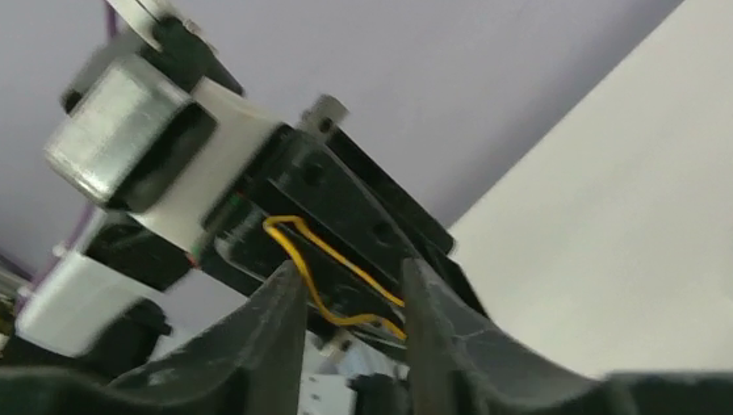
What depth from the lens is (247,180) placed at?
208 millimetres

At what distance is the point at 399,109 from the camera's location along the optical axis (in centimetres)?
78.5

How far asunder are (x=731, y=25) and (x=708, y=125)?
0.491ft

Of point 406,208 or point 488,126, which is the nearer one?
point 406,208

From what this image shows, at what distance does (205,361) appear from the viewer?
80 millimetres

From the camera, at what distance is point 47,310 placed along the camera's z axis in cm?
42.1

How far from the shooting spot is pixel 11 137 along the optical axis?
67.8 cm

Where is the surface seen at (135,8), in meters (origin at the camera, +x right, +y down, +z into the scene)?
(-0.071, -0.062, 0.173)

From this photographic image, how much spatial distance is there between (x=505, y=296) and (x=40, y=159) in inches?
23.74

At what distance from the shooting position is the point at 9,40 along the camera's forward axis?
628 millimetres

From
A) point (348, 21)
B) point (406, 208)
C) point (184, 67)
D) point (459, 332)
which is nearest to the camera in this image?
point (459, 332)

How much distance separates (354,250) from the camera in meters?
0.205

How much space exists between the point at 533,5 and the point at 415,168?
0.897 ft

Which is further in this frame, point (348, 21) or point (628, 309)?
point (348, 21)

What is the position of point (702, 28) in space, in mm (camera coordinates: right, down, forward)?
(422, -225, 713)

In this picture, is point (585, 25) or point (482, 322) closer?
point (482, 322)

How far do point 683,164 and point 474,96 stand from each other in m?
0.287

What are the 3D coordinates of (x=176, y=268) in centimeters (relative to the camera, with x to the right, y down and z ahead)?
(-11.0, 3.5, 32.7)

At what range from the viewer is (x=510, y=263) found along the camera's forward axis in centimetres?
72.7

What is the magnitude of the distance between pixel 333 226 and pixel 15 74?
61.6cm

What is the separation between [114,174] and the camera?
16.7cm

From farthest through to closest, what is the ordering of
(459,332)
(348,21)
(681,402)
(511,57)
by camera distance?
(511,57)
(348,21)
(459,332)
(681,402)

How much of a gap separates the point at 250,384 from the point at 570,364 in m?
0.582
